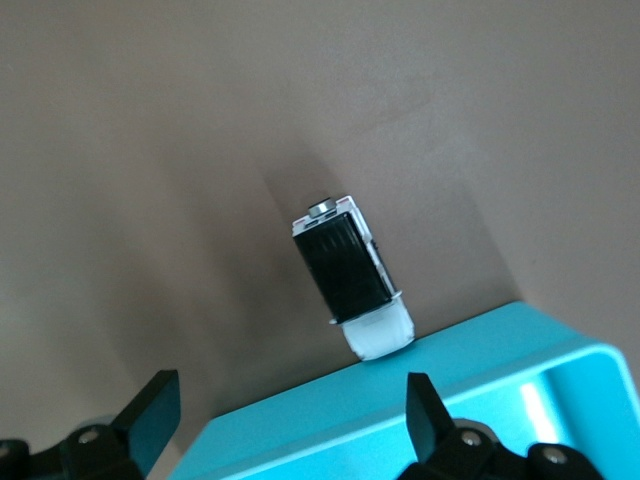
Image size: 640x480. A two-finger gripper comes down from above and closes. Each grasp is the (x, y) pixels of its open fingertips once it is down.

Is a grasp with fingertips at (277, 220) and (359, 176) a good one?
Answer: No

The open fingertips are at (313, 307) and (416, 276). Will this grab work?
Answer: Yes

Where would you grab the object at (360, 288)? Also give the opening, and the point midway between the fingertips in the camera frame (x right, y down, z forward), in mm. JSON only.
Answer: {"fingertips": [[314, 294], [396, 259]], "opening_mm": 69, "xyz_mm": [25, 28, 297]}

